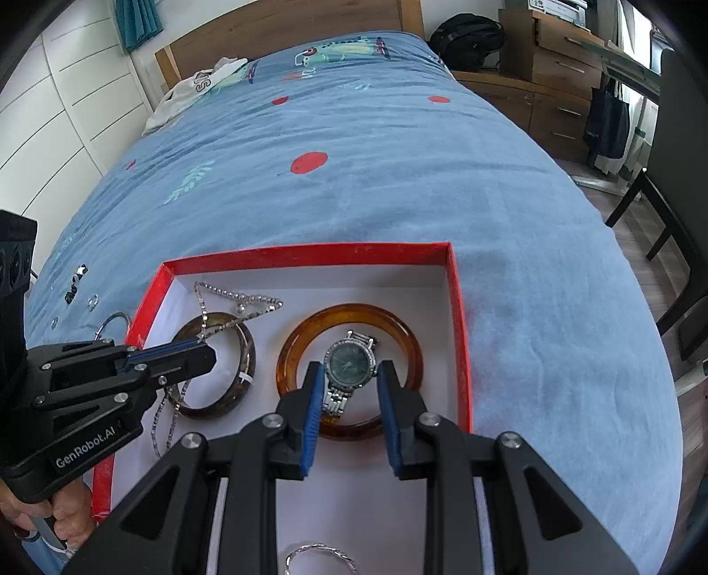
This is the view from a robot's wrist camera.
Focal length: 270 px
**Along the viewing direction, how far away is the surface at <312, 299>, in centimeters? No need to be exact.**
Looks like 17 cm.

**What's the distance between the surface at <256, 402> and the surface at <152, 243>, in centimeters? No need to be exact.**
~25 cm

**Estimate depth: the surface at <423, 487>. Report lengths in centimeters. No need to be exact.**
Roughly 10 cm.

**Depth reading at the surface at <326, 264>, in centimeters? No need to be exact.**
Estimated at 16 cm.

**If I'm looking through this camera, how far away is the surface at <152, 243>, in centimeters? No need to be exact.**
That's 25 cm.

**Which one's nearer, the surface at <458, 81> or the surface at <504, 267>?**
The surface at <504, 267>.

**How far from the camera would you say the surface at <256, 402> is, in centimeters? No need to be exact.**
It's 14 cm away.

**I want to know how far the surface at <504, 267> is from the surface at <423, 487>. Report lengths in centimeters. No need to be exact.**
Around 14 cm, point to point.

